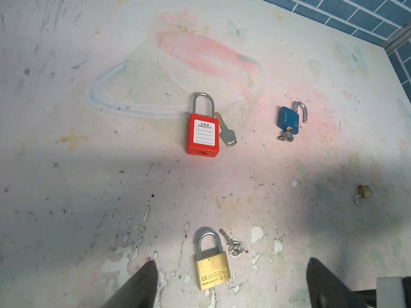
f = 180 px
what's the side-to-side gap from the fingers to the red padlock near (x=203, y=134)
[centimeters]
3.2 cm to the left.
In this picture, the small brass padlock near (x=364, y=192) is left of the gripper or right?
Right.
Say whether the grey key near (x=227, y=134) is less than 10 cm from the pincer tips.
No.
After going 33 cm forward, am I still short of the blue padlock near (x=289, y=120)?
No.
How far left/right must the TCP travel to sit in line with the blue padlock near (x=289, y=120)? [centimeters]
10.2 cm to the right.
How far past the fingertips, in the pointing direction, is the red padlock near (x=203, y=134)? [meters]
0.152 m.
